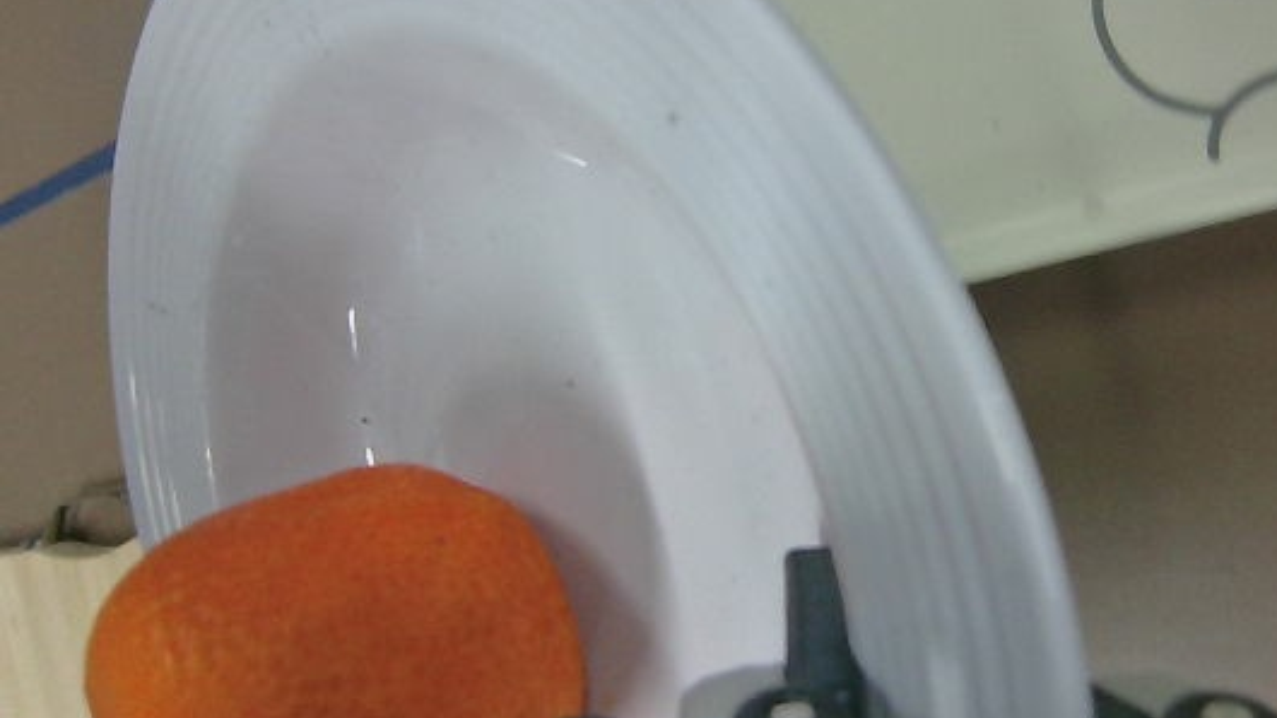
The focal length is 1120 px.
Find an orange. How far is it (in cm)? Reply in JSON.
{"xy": [362, 632], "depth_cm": 15.9}
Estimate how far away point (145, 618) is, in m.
0.15
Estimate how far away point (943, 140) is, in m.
0.26
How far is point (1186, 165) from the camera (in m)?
0.23
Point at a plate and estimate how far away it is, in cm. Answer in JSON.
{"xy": [495, 193], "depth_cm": 17.5}
